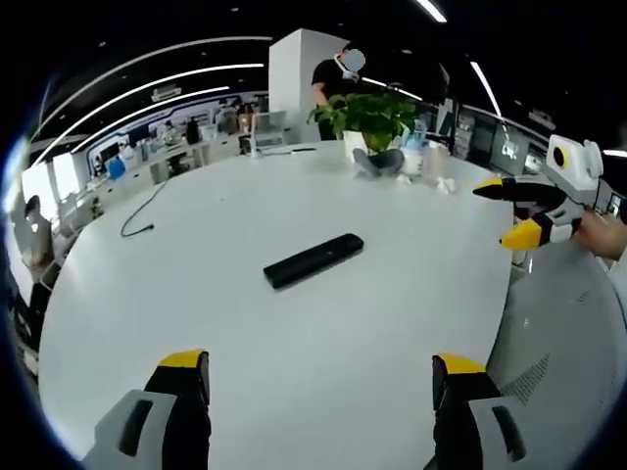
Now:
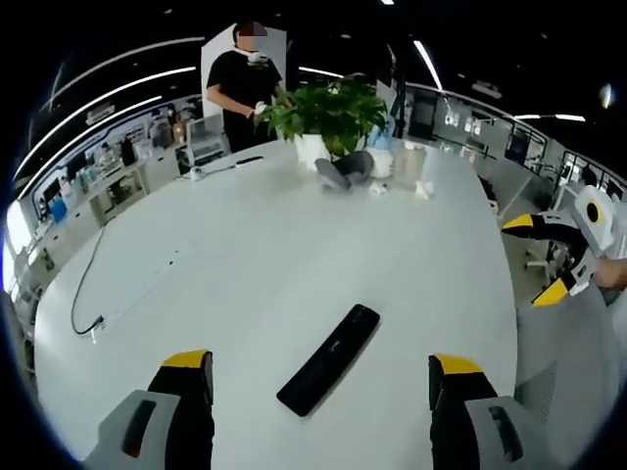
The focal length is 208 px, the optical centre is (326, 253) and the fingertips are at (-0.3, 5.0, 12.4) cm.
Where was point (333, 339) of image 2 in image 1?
[328, 248]
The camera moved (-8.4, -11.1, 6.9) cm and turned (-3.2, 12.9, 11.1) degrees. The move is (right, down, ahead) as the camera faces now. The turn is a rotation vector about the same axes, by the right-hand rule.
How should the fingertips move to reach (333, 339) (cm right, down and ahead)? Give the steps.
In image 1: (328, 248)
Lens distortion: small
Corrected for the turn = (328, 248) rotated by (3.2, -12.9, -11.1) degrees = (278, 240)
Shift in y = 240 - 339 = -99 px
Pixels from centre = 240 - 253 = -13 px
Depth = (focal length * move down - pixels from centre * move ahead) / shift = (208 * (-11.1) - (-13) * 6.9) / (-99) = (-2308.8 - (-89.7)) / (-99) = -2219.1 / (-99) = 22.4 cm
Right of the camera ~ 0.8 cm
Down from the camera ~ 9.8 cm
Offset = (right, down, depth) - fingertips = (0.8, 9.8, 22.4) - (-0.3, 5.0, 12.4) = (1.1, 4.8, 10.0) cm
Would the fingertips close on that exact spot? no
